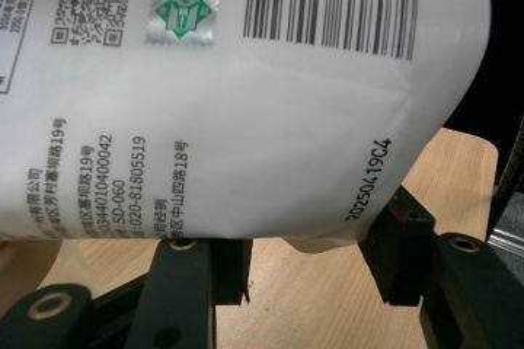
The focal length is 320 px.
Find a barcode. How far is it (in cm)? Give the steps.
Position in the image: (360, 25)
Edges: (243, 29), (415, 29)
Size in the image = 415 - 243 = 172 px
Real size ≈ 3.2 cm
Depth = focal length · real size / size in the image = 320 · 3.2 / 172 = 6.0 cm
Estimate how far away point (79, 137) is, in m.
0.06
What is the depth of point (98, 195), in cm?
6.0
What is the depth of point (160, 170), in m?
0.06
